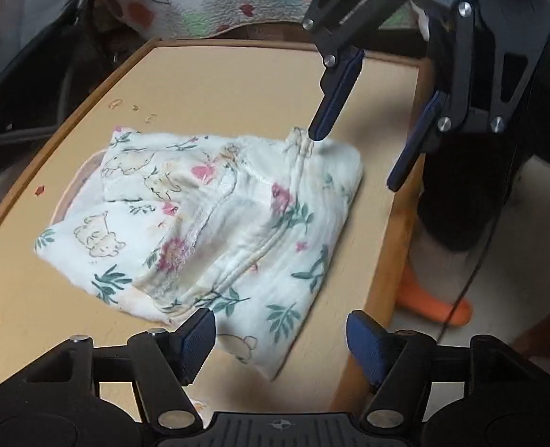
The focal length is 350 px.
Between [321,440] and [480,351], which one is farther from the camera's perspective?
[480,351]

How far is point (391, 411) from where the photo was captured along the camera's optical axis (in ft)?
0.204

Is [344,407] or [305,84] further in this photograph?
[305,84]

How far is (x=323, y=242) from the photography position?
7.92 inches

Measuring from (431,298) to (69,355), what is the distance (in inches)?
26.47

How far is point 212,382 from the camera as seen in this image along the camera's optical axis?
18.0cm

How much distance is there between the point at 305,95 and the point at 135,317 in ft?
0.772

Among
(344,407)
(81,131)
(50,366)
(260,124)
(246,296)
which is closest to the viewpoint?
(50,366)

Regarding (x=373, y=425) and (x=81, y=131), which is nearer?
(x=373, y=425)

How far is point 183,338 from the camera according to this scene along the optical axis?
11.0cm

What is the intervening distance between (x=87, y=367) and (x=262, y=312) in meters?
0.115

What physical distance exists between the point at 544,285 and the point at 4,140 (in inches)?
50.65

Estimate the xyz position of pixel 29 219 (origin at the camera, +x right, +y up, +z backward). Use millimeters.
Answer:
(-233, 5, -279)

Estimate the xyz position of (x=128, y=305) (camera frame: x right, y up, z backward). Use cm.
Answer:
(-9.0, -4.9, -20.0)

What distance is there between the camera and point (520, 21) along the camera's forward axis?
0.117 metres

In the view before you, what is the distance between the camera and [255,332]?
6.94 inches

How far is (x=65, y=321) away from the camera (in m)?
0.214

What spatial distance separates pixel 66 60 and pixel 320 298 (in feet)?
2.516

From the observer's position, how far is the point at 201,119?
313 mm

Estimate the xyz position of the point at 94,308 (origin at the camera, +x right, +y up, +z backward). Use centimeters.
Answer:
(-12.4, -5.8, -21.7)

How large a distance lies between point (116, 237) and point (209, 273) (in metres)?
0.072

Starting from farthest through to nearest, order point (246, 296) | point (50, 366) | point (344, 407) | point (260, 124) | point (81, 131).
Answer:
point (81, 131)
point (260, 124)
point (246, 296)
point (344, 407)
point (50, 366)

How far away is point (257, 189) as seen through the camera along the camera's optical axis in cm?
21.1
